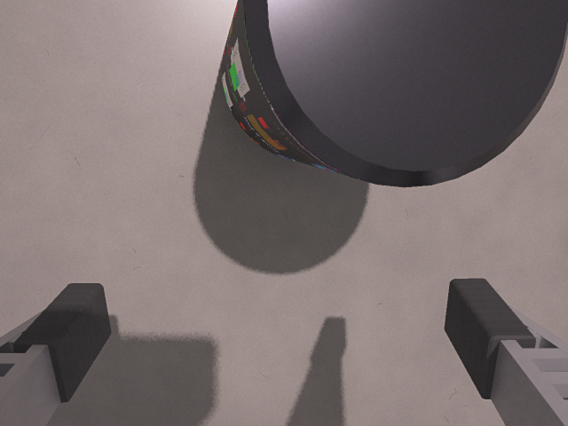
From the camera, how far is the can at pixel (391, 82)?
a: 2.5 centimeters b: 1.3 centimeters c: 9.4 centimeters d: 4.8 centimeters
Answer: c
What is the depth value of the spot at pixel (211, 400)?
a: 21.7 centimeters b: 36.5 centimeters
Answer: a
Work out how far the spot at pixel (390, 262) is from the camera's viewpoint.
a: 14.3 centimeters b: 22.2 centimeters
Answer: b
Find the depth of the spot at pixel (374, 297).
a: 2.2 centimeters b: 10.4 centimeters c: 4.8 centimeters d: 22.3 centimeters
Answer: d
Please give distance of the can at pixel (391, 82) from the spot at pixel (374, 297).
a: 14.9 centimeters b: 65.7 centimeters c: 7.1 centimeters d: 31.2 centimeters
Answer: a
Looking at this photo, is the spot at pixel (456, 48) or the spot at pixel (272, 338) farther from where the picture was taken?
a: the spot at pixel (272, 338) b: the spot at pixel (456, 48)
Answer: a
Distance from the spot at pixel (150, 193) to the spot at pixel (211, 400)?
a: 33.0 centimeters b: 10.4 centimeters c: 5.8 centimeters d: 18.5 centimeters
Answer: b
